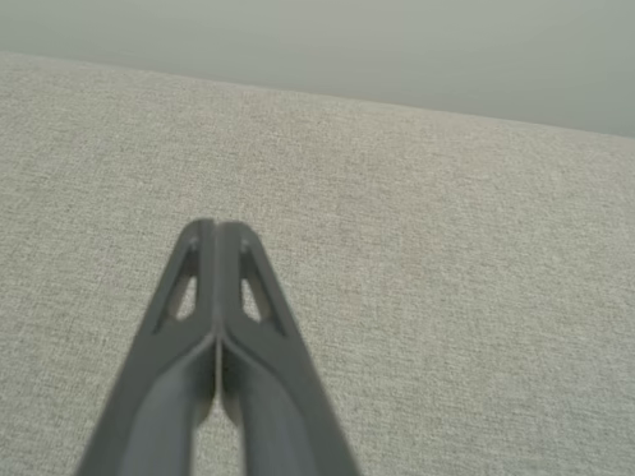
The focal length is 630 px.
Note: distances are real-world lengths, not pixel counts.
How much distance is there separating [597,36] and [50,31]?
0.55 meters

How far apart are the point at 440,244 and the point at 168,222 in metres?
0.14

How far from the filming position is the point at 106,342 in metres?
0.25

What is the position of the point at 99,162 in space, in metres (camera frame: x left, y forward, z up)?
(0.120, 0.330, 0.041)

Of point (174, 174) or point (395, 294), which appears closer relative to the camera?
point (395, 294)

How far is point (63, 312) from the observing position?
25.3 cm

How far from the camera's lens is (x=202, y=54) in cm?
64.8

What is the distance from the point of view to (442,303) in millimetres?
305

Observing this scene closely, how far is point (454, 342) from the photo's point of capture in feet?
0.95

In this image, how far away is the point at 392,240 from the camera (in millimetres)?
331

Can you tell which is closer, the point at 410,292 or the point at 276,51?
the point at 410,292

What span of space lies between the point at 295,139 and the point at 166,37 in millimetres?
322

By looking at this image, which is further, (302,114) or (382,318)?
(302,114)

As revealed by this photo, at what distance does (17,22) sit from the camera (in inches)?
24.92

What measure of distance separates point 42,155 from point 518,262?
0.839ft

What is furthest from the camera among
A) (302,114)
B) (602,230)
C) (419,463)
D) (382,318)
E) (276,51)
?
(276,51)

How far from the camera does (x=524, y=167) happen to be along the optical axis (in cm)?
41.8

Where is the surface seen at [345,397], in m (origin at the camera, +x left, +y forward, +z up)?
(-0.010, 0.255, -0.061)

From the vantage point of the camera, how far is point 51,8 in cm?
61.9

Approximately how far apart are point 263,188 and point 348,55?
344mm

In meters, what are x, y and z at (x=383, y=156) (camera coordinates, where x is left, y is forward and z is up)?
(-0.039, 0.396, 0.050)

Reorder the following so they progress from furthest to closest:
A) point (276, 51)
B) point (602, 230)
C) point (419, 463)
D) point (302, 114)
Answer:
1. point (276, 51)
2. point (302, 114)
3. point (602, 230)
4. point (419, 463)
